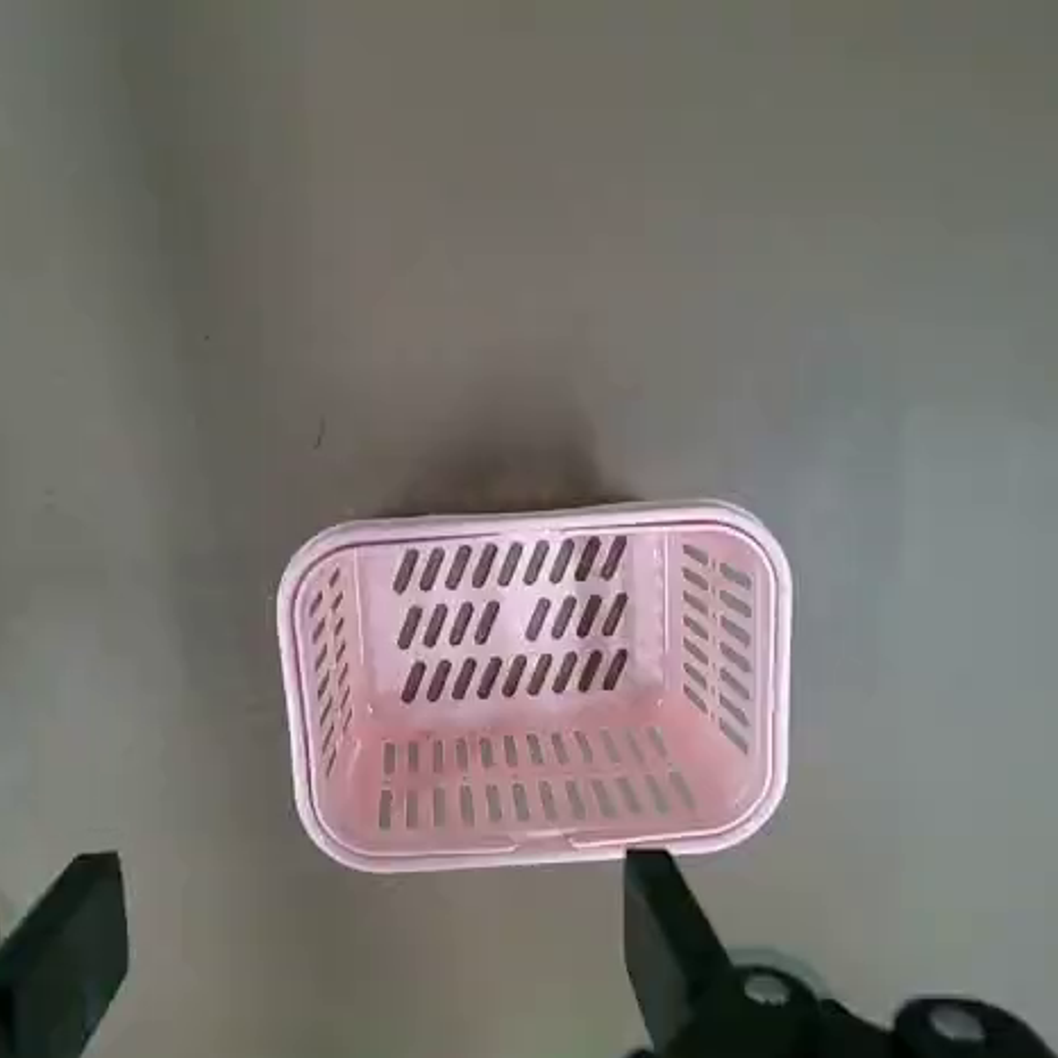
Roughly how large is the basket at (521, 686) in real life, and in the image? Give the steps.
Actual size ≈ 26.8 cm
Edge pixels: (289, 701), (785, 673)
Size in the image = sqrt((785 - 289)^2 + (701 - 673)^2) = 497 px
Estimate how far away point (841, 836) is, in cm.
65.0
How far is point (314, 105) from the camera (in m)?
0.550
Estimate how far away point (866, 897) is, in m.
0.661
